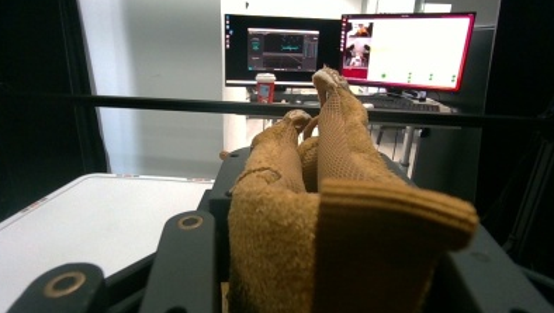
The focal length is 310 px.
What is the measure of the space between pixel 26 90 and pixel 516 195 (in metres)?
1.952

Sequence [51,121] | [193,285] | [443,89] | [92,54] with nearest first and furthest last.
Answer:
[193,285], [51,121], [443,89], [92,54]

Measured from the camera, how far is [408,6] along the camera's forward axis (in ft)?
11.606

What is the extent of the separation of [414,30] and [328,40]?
16.02 inches

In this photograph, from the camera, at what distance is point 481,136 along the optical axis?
124.4 centimetres

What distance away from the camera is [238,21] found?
151.1cm

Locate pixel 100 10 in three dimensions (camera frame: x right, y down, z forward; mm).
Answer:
(-874, -726, 1492)

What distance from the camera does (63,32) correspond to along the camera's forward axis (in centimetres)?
112.2

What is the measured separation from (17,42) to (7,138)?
37.1cm

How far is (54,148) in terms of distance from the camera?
4.141ft

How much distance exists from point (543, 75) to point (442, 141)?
600 millimetres

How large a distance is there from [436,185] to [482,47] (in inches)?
29.83

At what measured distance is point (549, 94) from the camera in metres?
1.056

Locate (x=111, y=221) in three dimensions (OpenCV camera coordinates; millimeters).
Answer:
(-183, 72, 338)

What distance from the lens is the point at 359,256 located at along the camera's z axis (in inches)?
2.28

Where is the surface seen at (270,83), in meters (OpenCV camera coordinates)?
(-0.027, -0.311, 1.294)

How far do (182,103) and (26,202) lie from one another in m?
0.874

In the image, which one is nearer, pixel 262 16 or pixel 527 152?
pixel 527 152

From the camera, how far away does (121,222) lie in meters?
0.336

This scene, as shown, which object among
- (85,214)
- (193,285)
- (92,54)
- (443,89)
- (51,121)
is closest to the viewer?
(193,285)

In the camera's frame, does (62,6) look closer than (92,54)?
Yes

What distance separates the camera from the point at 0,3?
42.51 inches
